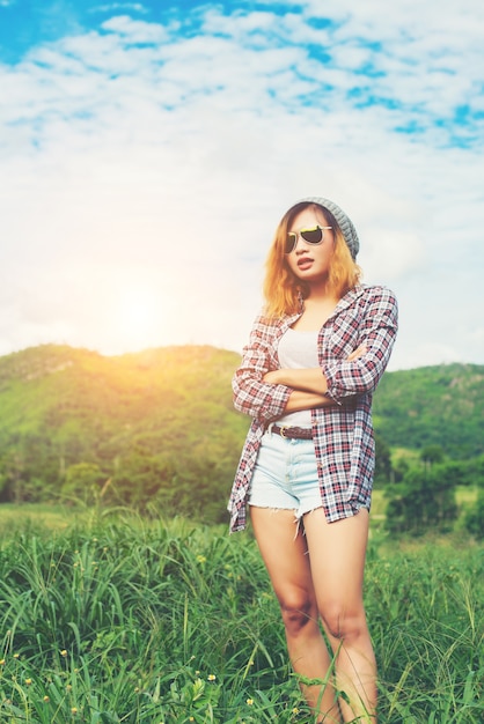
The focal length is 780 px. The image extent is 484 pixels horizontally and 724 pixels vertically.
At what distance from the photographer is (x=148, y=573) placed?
13.4ft

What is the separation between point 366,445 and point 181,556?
1978mm

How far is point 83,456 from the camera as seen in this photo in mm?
15773

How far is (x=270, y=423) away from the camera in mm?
2842

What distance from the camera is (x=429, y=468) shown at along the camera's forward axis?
15.0m

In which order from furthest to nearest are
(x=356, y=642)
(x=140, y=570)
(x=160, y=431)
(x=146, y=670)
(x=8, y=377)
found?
(x=8, y=377)
(x=160, y=431)
(x=140, y=570)
(x=146, y=670)
(x=356, y=642)

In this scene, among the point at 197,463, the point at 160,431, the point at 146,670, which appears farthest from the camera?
the point at 160,431

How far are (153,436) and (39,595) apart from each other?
46.0ft

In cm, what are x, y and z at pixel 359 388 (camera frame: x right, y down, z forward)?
(41, 9, 271)

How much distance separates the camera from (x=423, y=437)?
1856 cm

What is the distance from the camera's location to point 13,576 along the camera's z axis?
4.13 m

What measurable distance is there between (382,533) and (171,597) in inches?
131

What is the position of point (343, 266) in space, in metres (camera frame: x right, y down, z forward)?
(0.38, -0.36, 2.95)

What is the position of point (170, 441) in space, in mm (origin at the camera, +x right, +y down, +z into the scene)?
(-1594, 1775, 17375)

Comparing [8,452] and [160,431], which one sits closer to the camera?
[8,452]

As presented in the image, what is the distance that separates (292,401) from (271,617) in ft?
4.49

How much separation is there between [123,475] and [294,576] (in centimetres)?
941

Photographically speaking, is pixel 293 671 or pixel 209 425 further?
pixel 209 425

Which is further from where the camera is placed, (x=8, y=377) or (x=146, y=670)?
(x=8, y=377)

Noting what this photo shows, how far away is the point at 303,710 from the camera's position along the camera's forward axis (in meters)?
2.88

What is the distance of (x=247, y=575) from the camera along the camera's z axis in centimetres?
444

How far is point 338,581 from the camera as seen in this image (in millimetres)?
2631

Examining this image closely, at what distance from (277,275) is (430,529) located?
7.42 metres
